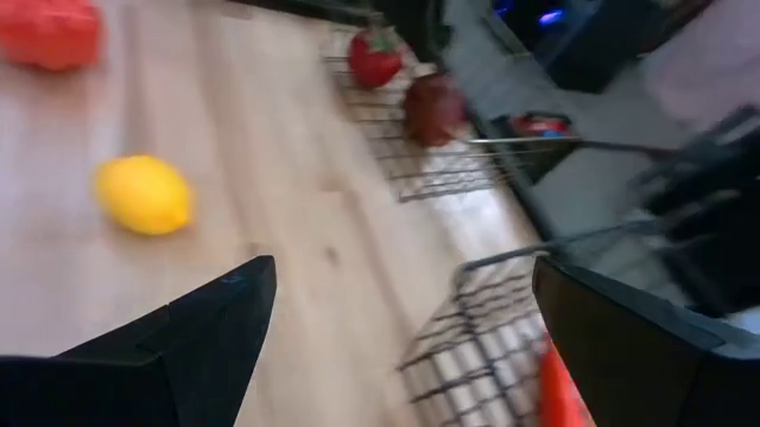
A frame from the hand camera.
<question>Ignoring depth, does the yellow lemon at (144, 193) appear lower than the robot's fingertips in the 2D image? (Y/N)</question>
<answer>N.</answer>
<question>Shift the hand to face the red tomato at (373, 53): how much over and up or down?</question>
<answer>Just 1.8 centimeters to the left and 6.9 centimeters up.</answer>
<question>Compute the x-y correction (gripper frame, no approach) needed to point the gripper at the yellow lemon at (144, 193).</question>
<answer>In the gripper's own frame, pointing the fingers straight at the yellow lemon at (144, 193) calls for a shift of 16.7 centimeters to the left and 2.3 centimeters down.</answer>
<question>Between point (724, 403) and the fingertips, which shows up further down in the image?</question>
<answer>Point (724, 403) is further down in the image.</answer>
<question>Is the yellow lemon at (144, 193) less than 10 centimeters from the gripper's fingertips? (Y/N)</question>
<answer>N.</answer>
